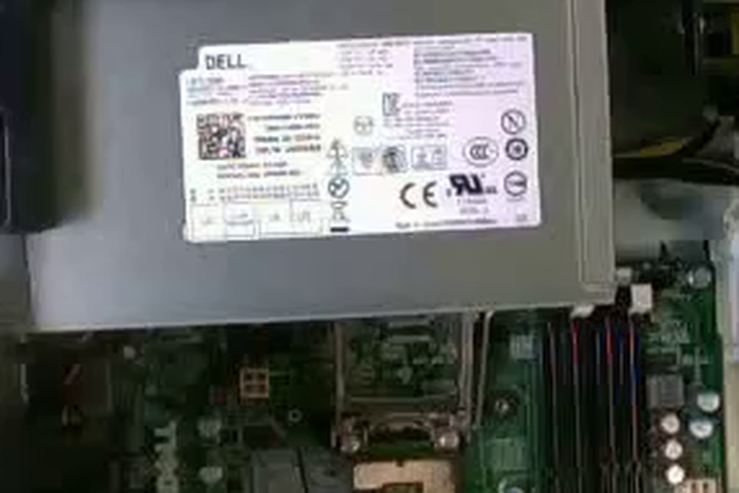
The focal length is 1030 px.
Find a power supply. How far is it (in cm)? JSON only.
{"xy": [308, 158], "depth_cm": 22.3}
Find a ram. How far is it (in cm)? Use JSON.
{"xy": [624, 442], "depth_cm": 36.3}
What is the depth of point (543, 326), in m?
0.363
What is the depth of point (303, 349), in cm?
36.5
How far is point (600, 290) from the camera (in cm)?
22.4
